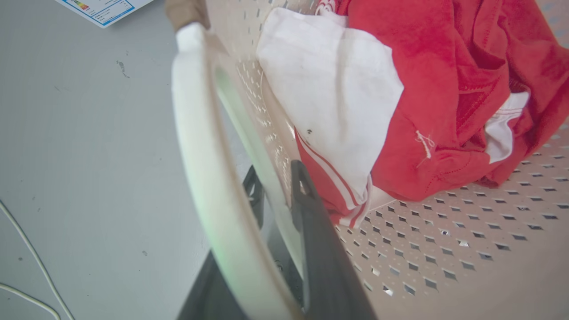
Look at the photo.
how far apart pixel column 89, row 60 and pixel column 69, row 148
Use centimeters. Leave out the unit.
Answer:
19.6
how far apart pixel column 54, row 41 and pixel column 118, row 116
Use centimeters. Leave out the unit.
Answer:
20.9
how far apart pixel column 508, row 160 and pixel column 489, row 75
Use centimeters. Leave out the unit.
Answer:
9.1
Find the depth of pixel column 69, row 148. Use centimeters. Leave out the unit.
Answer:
45.8
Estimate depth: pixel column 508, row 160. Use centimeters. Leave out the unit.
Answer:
20.6
